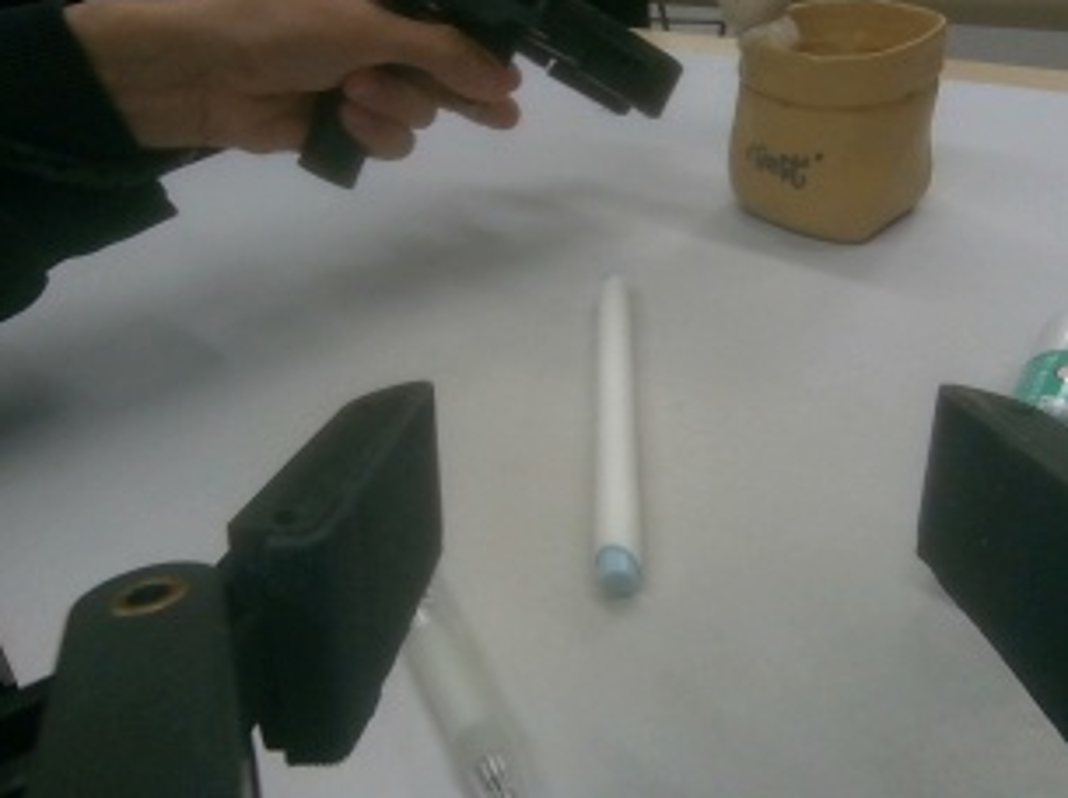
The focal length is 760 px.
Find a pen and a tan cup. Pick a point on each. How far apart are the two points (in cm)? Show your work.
Pen: pixel (446, 666), depth ≈ 18.9 cm
Tan cup: pixel (831, 127), depth ≈ 28.6 cm
Difference across the image ≈ 20.8 cm
Depth difference = 28.6 − 18.9 = 9.7 cm
Total distance = √(difference across the image² + depth difference²) = √(20.8² + 9.7²) = 23.0 cm
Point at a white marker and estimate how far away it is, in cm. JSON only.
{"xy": [614, 530], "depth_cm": 20.2}
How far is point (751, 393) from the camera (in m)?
0.25
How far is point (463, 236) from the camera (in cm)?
37.0
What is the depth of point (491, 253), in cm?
35.2
